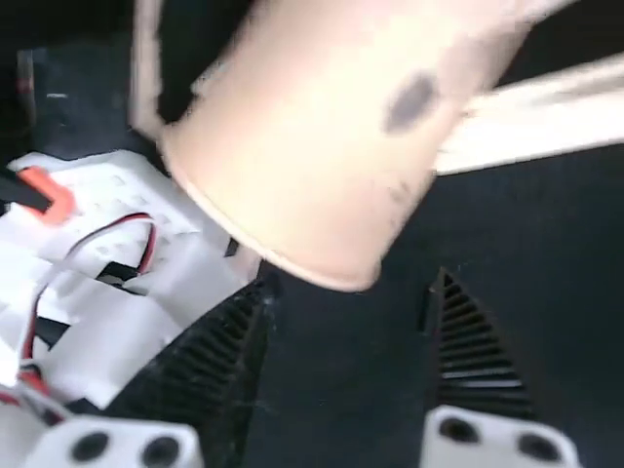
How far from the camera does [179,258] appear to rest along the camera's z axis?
0.596ft

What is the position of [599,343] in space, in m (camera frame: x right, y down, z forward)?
(0.128, 0.050, 0.203)

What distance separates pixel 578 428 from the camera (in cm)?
23.1

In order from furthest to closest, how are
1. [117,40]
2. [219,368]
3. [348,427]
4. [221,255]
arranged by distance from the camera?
[348,427]
[221,255]
[117,40]
[219,368]

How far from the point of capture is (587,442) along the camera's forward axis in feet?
0.771

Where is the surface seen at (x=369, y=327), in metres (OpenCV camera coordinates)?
(0.022, 0.045, 0.212)

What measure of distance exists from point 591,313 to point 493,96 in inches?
4.36

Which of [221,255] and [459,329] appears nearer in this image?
[459,329]

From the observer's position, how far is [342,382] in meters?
0.231

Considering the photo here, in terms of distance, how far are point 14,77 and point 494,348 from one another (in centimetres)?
18.6

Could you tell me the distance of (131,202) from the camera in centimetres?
17.1

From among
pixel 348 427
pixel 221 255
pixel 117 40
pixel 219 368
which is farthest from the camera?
pixel 348 427

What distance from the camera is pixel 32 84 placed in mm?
165

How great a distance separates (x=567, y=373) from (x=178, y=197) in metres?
0.198

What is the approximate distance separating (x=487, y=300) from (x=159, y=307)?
0.139m

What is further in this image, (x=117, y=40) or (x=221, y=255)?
(x=221, y=255)

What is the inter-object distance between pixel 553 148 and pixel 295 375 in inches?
6.30

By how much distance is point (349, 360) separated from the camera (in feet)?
0.731

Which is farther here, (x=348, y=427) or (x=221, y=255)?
(x=348, y=427)

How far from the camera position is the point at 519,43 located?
0.147 metres

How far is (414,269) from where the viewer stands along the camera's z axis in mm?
194

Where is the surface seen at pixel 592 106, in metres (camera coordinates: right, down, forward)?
(0.093, -0.044, 0.153)
